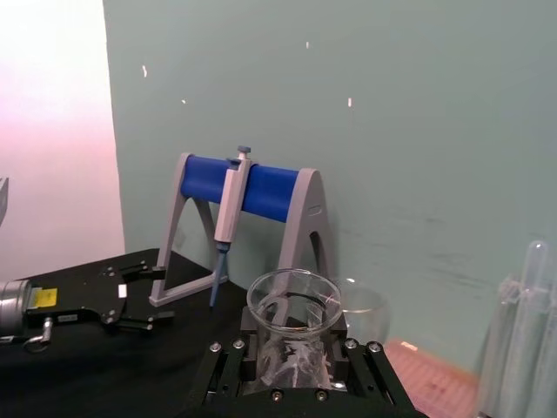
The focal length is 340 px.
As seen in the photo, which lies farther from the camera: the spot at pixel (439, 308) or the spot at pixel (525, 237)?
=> the spot at pixel (439, 308)
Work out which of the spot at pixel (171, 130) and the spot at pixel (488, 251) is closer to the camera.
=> the spot at pixel (488, 251)
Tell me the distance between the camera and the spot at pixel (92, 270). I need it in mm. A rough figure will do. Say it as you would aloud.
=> seven hundred thirty-three millimetres
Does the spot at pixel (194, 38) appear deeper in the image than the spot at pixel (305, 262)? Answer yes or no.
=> yes
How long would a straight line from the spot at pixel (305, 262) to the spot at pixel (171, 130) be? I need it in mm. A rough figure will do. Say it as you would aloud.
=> four hundred sixty-five millimetres
